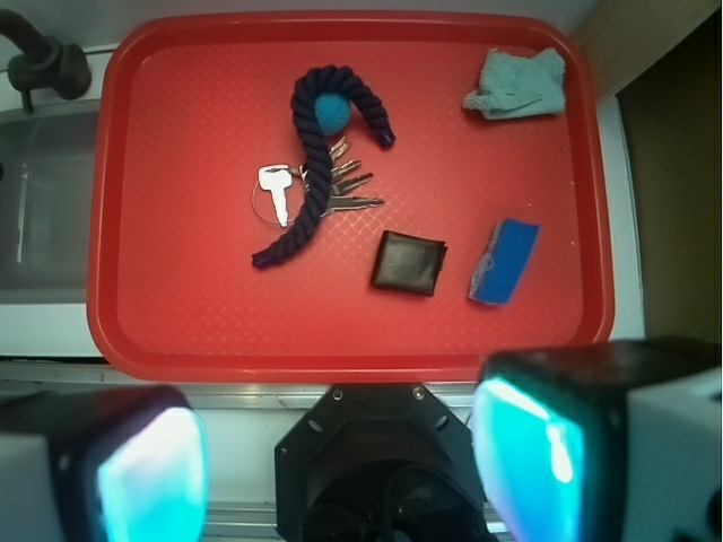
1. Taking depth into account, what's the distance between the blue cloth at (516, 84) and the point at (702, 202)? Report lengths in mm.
The vector from the blue cloth at (516, 84) to the point at (702, 202) has a length of 165 mm.
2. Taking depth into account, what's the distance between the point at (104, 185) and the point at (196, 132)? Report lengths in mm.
The vector from the point at (104, 185) to the point at (196, 132) has a length of 83 mm.
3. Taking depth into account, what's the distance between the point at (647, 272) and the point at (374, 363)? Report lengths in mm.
The vector from the point at (647, 272) to the point at (374, 363) has a length of 245 mm.
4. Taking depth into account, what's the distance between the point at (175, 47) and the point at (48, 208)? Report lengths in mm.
The vector from the point at (175, 47) to the point at (48, 208) has a length of 174 mm.
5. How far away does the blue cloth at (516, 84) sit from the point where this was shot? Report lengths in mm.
Seen from the camera, the blue cloth at (516, 84) lies at a depth of 294 mm.
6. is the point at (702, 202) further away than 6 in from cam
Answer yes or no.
yes
